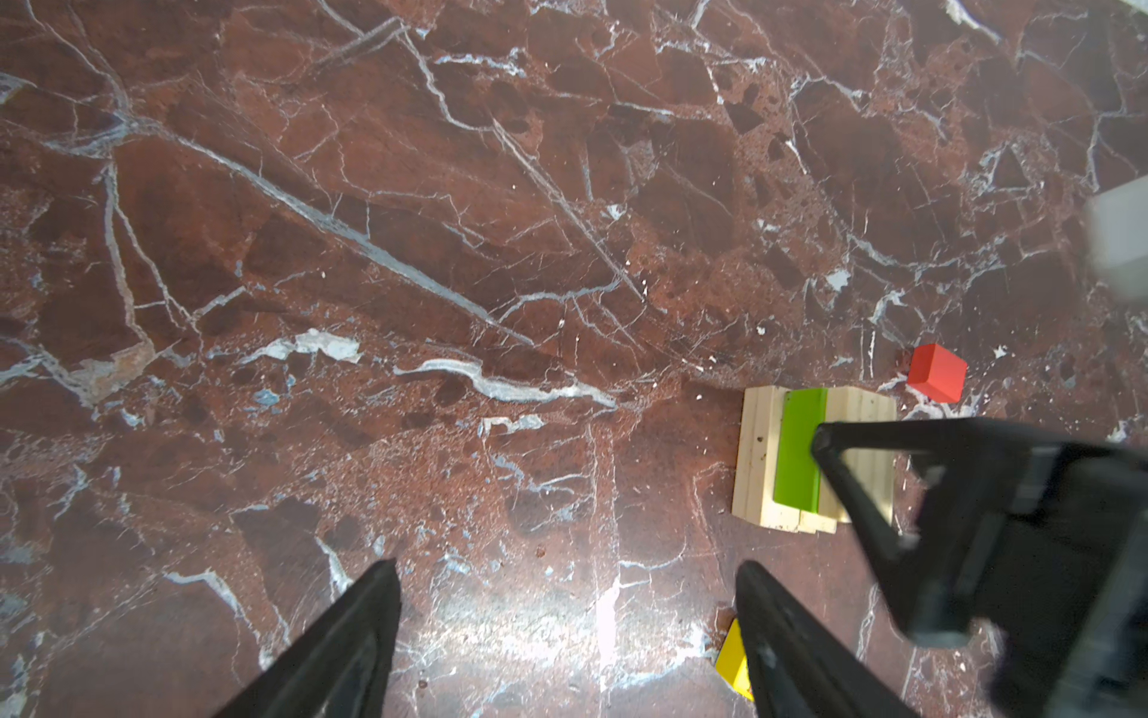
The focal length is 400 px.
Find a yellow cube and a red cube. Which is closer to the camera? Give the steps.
Yellow cube: at (731, 659), depth ~ 22.9 cm
Red cube: at (939, 370), depth ~ 28.6 cm
Comparison: 22.9 < 28.6
Answer: yellow cube
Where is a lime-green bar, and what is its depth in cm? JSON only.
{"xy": [799, 477], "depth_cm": 21.3}
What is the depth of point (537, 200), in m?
0.251
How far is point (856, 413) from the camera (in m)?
0.195
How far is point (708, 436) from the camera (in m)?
0.256
